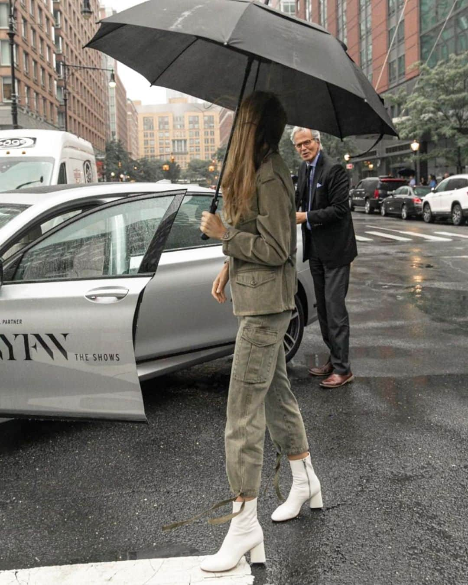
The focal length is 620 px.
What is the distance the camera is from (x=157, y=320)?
4258 mm

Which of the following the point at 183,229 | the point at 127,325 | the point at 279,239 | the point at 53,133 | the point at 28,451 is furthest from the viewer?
the point at 53,133

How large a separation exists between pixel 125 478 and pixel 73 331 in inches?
34.1

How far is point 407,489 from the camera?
3.20m

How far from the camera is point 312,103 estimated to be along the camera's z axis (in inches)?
122

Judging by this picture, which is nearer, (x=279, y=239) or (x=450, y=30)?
(x=279, y=239)

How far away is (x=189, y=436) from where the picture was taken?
3959mm

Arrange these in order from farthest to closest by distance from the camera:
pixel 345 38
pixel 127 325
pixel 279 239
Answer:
1. pixel 345 38
2. pixel 127 325
3. pixel 279 239

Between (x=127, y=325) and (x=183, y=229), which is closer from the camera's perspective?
(x=127, y=325)

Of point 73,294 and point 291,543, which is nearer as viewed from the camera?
point 291,543

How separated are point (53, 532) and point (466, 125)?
3287 centimetres

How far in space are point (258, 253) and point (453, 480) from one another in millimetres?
1797

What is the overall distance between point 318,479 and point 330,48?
6.84 ft

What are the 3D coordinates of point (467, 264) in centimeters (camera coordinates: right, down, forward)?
(461, -56, 1229)

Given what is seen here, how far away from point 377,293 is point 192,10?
732 cm

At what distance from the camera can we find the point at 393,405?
448 centimetres

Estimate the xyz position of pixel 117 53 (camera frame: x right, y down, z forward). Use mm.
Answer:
(-618, -1272, 3312)

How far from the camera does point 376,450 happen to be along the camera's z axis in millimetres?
3695

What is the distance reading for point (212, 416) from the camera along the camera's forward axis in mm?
4312

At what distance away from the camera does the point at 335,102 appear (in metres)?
3.04

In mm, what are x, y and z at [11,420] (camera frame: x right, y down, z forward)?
(-1512, 871, 4230)

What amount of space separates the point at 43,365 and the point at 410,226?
2137 cm

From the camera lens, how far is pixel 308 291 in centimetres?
539
